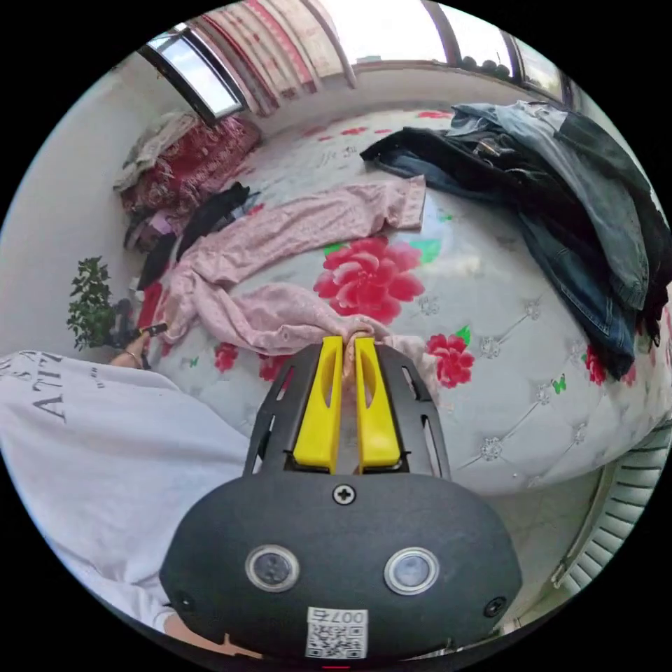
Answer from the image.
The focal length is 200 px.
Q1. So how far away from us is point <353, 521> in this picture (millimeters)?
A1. approx. 38 mm

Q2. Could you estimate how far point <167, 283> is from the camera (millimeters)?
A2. approx. 628 mm

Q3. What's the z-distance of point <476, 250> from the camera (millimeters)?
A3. approx. 276 mm

